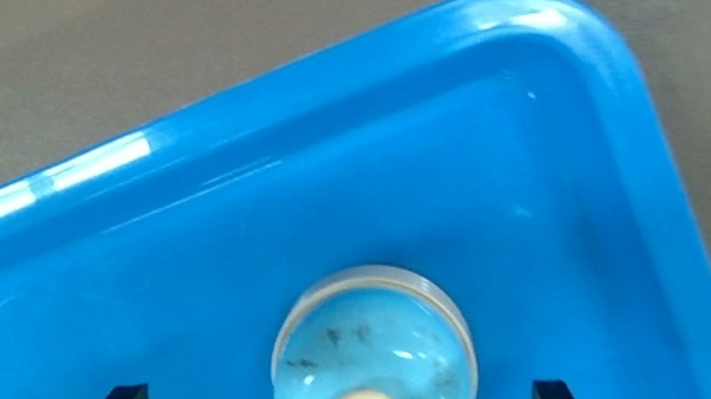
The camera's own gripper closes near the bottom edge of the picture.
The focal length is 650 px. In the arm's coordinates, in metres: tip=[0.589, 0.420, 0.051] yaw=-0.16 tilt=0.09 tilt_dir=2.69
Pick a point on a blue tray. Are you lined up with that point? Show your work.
Blue tray: pixel (473, 146)
Where the gripper would land: (346, 373)
Error right in the picture ≈ 0.037 m
Error up in the picture ≈ 0.059 m
Picture right, in the arm's axes = (cos(yaw), sin(yaw)) = (cos(-0.16), sin(-0.16)) = (0.987, -0.159)
Picture up, in the arm's axes = (-sin(yaw), cos(yaw)) = (0.159, 0.987)
Move = error right × picture right + error up × picture up = 0.037 × (0.987, -0.159) + 0.059 × (0.159, 0.987) = (0.046, 0.052) m
New position = tip + move = (0.589, 0.420) + (0.046, 0.052) = (0.635, 0.472) m
Distance to move = √(0.046² + 0.052²) = 0.069 m
Lined up (within 0.02 m)? 0.069 ≥ 0.02, so no
